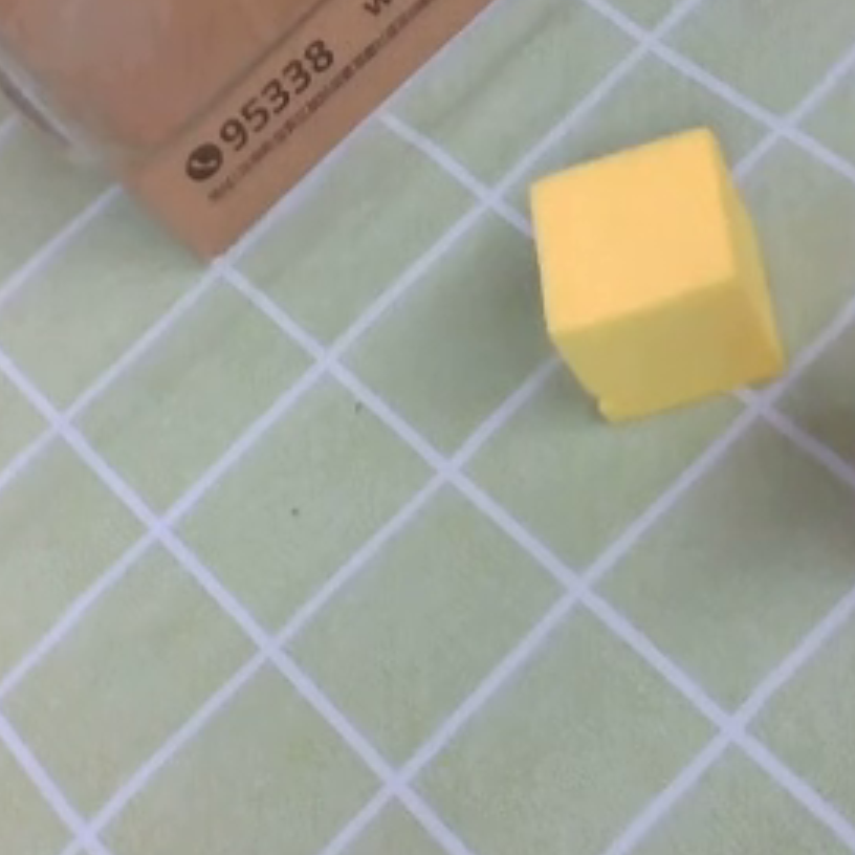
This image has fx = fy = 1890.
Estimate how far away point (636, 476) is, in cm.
35.4
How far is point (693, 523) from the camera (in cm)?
34.6
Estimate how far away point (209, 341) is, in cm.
40.2
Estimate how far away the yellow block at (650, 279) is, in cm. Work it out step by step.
True span ≈ 4.7 cm
Opposite edges: (613, 156), (687, 400)
Span in pixels = √((687 - 613)² + (400 - 156)²) = 255 px
Depth = focal length × true span / span in pixels = 1890 × 4.7 / 255 = 34.8 cm
